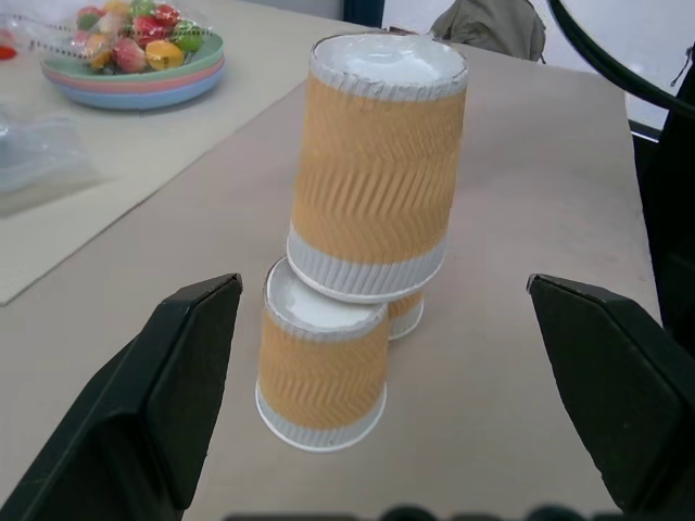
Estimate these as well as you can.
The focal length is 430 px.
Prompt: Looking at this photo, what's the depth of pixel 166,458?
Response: about 6.3 cm

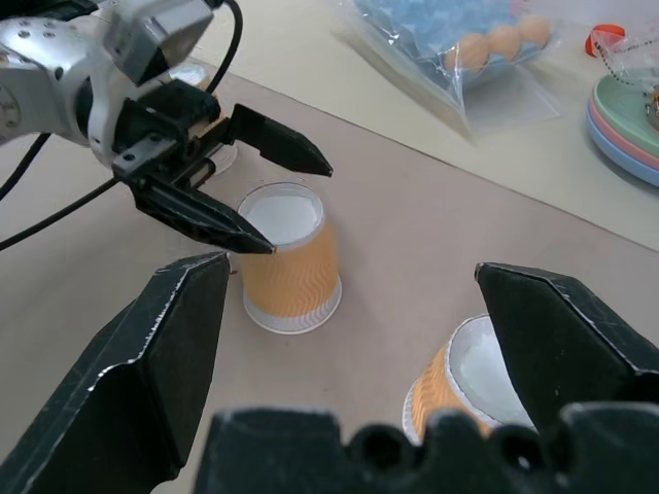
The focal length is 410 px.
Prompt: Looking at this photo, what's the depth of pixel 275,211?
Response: about 24.7 cm

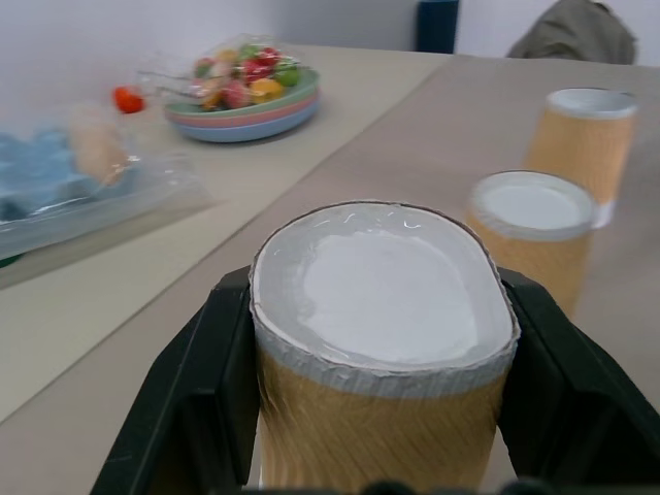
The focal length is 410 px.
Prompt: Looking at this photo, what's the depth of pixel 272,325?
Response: about 6.8 cm

